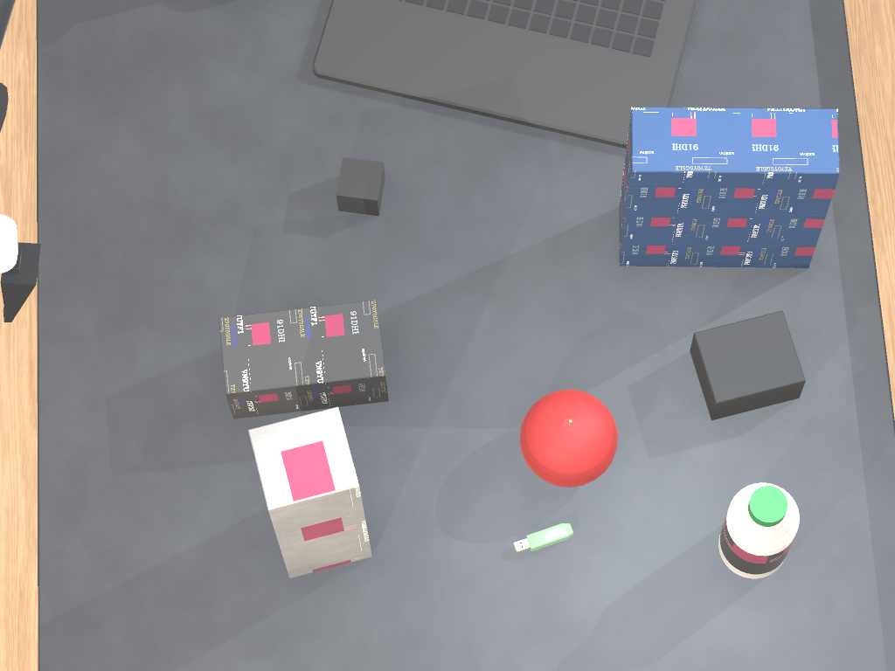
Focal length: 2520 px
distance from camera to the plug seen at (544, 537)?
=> About 2.10 meters.
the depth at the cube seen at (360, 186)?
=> About 2.18 meters.
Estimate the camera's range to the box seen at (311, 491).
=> About 1.90 meters.
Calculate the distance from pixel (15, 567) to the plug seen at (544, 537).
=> About 1.11 meters.
